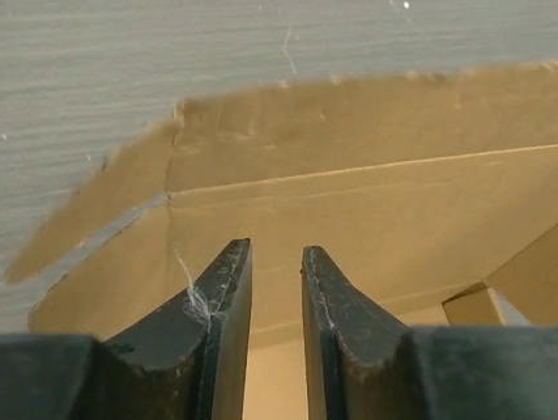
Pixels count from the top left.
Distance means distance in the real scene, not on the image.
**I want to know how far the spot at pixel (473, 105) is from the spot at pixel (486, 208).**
I'd say 10.8 cm.

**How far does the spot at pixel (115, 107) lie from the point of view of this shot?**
The camera is 43.3 cm from the spot at pixel (115, 107).

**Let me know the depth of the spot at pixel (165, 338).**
8.0 cm.

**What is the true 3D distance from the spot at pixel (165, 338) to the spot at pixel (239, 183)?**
About 9.2 cm apart.

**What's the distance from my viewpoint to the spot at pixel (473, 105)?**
Estimated at 16.5 cm.

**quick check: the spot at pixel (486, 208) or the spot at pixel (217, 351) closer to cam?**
The nearer one is the spot at pixel (217, 351).

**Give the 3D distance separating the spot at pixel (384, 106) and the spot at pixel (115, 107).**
~33.4 cm

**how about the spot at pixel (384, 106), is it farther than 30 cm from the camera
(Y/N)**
N

